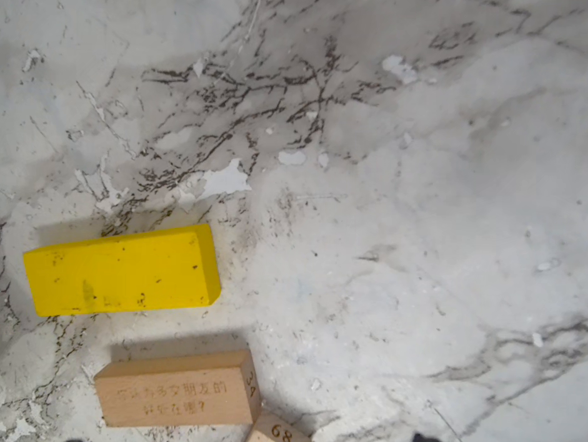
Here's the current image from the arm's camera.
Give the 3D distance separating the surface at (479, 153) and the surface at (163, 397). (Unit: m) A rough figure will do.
~0.16 m
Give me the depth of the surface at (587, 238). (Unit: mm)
~152 mm
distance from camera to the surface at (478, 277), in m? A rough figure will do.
~0.16 m
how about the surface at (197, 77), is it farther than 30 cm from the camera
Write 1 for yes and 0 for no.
0
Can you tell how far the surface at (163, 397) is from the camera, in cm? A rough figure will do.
~18 cm
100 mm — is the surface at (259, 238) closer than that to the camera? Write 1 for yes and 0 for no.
0
